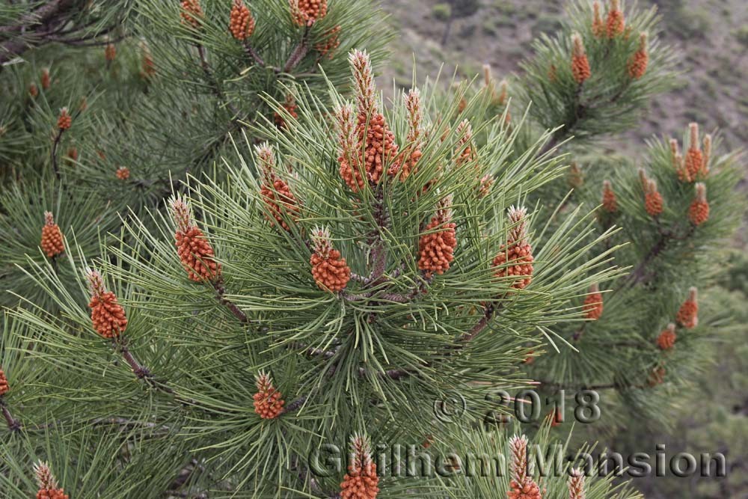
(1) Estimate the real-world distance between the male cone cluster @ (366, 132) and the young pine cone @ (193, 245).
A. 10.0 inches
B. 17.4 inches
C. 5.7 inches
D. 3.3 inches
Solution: C.
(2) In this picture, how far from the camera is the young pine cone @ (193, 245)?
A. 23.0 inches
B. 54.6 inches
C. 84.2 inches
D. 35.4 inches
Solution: A.
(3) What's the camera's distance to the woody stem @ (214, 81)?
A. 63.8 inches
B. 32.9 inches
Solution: B.
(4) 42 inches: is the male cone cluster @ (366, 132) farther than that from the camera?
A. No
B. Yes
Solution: A.
